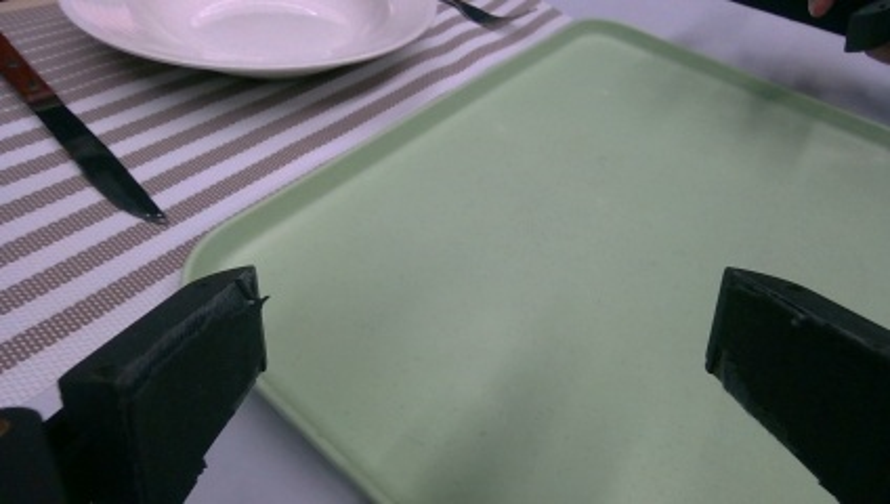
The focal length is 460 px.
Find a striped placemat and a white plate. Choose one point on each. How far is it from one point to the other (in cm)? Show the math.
Striped placemat: at (217, 137), depth ≈ 23.5 cm
White plate: at (242, 36), depth ≈ 29.4 cm
Offset across the image ≈ 8.2 cm
Depth offset = 29.4 − 23.5 = 5.9 cm
Distance = √(offset across the image² + depth offset²) = √(8.2² + 5.9²) = 10.1 cm
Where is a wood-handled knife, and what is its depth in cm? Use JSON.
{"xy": [106, 173], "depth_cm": 20.8}
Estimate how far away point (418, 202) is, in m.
0.22
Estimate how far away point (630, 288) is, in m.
0.20
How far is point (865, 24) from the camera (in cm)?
23.5
